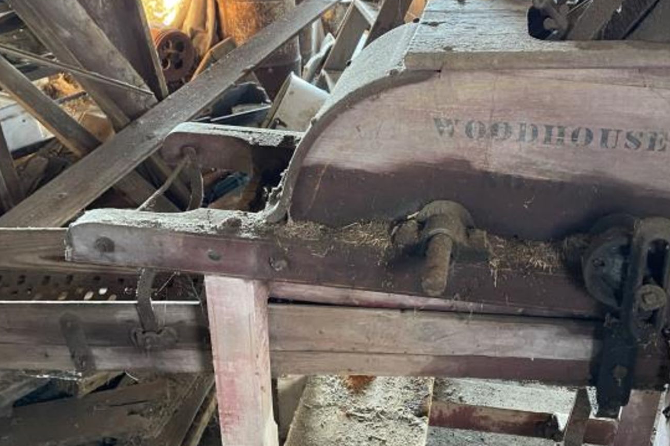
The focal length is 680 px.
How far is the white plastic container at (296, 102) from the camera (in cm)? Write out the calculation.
Endpoints: (300, 77), (272, 128)
True size ≈ 22.4 cm
Size in the image = sqrt((300 - 272)^2 + (128 - 77)^2) = 58 px
Depth = focal length * true size / size in the image = 680 * 22.4 / 58 = 262.6 cm
